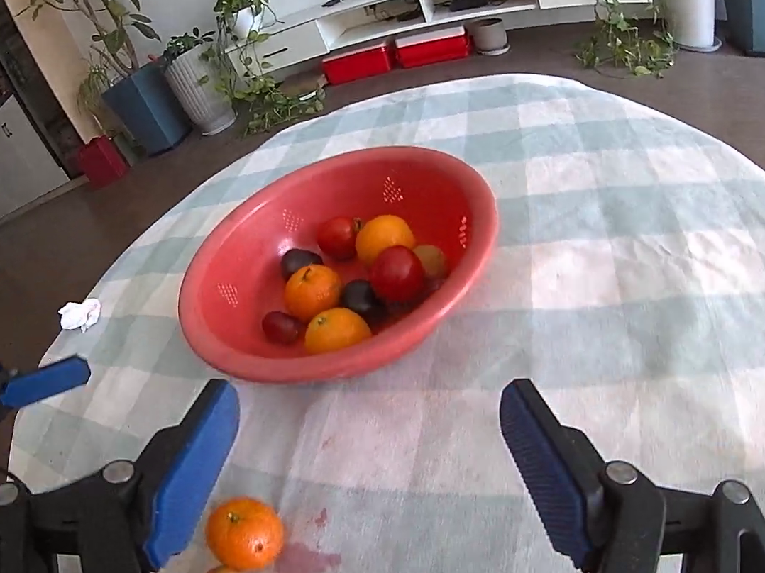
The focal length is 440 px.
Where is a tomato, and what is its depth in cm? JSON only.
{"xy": [395, 274], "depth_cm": 23.5}
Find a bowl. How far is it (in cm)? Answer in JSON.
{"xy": [233, 283], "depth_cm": 28.8}
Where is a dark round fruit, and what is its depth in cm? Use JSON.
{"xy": [293, 261], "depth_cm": 29.7}
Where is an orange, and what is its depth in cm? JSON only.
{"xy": [242, 530], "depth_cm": 16.4}
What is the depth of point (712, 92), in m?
1.10
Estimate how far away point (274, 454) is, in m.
0.22
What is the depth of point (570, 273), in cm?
24.0
